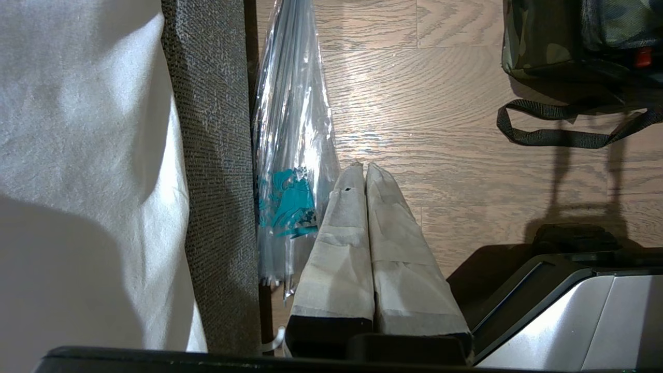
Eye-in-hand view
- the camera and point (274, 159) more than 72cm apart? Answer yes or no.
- No.
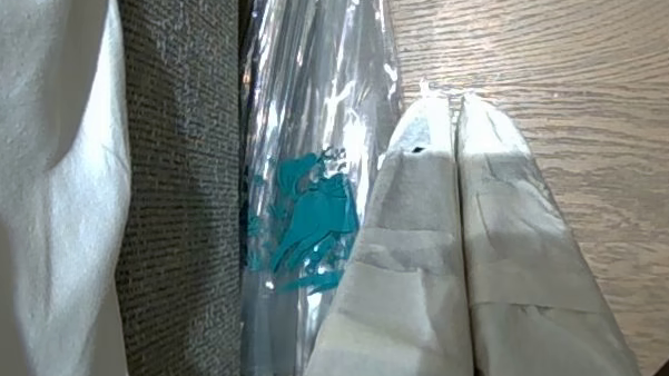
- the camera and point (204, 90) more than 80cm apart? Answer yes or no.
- No.
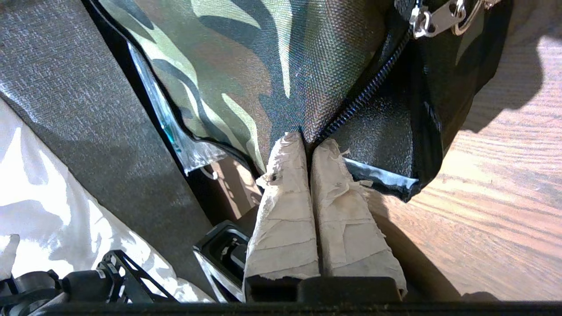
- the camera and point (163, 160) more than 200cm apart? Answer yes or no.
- No.
